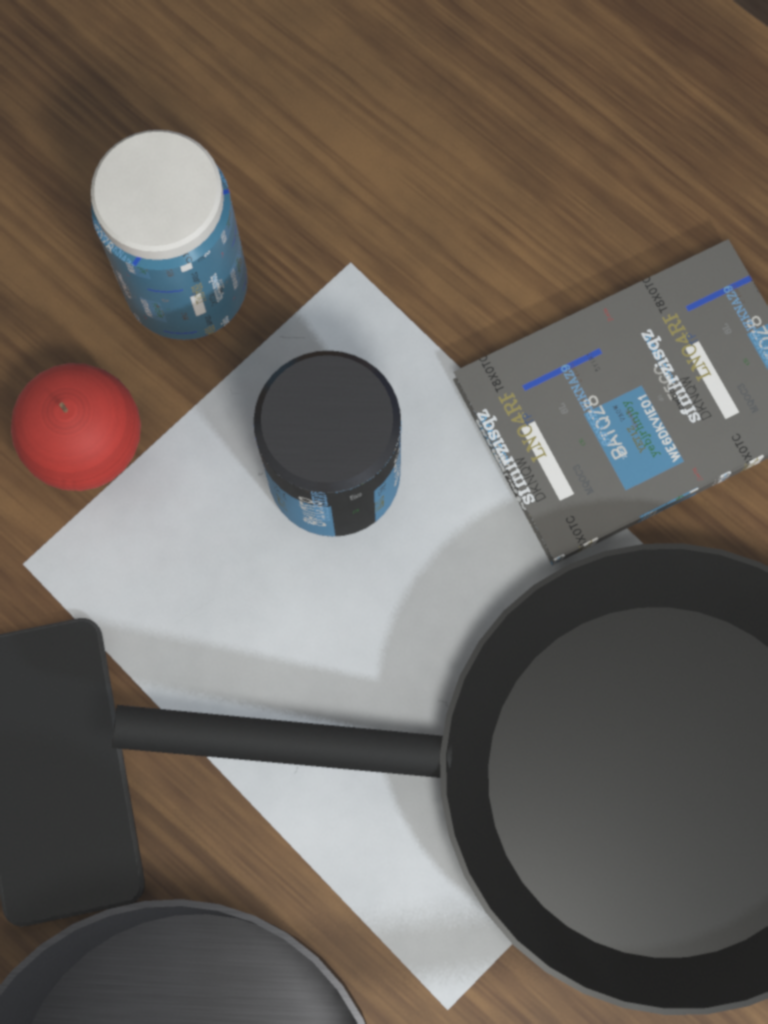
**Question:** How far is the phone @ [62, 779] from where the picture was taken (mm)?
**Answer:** 936 mm

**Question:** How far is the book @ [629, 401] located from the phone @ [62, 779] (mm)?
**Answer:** 371 mm

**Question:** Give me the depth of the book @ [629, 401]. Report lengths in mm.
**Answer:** 976 mm

